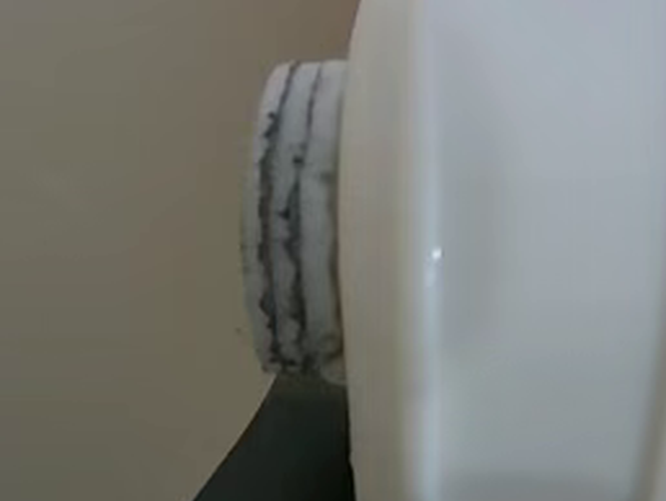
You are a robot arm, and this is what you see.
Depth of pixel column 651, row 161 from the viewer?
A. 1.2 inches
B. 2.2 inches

B.

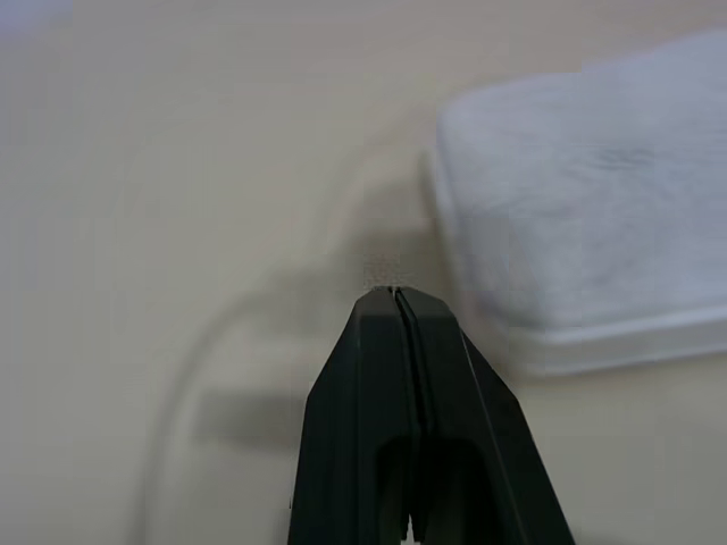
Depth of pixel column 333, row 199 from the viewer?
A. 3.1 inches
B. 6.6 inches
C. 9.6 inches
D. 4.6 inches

B.

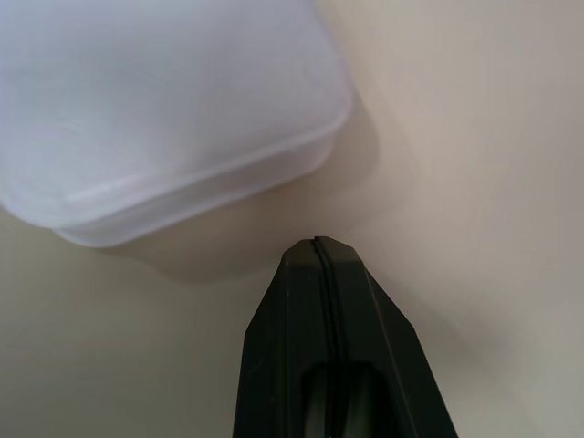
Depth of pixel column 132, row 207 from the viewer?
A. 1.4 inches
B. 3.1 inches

B.

